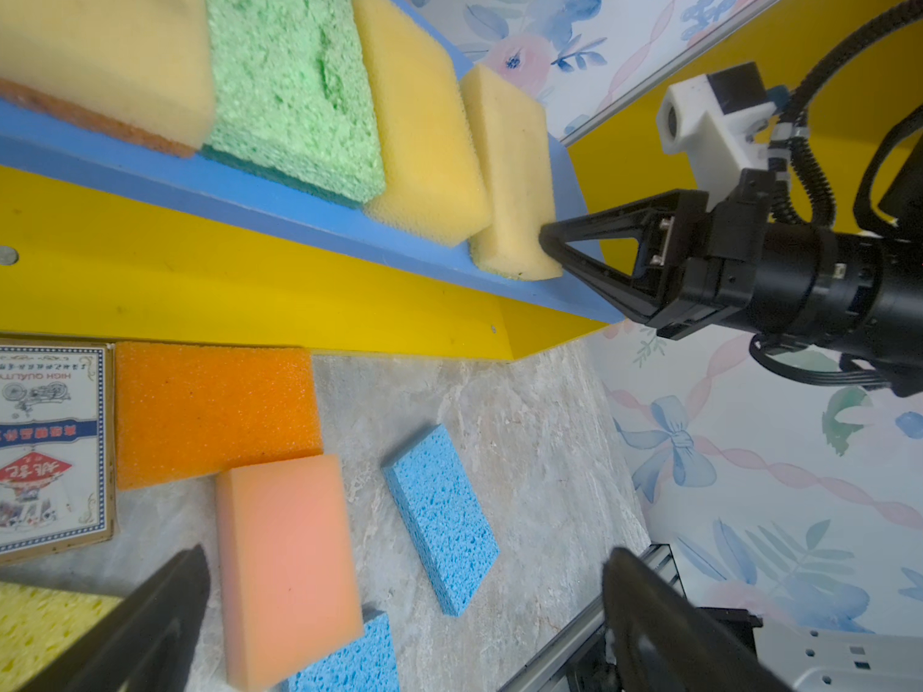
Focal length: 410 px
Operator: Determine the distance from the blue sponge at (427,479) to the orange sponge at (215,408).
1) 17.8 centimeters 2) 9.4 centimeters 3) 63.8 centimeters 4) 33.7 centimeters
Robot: 1)
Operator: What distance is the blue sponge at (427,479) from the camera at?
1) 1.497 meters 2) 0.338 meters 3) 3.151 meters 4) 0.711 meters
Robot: 2)
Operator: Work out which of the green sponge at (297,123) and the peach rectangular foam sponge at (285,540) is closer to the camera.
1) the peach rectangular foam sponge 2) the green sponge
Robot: 2)
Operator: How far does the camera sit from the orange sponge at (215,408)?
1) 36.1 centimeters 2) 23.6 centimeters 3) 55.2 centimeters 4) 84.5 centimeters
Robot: 2)
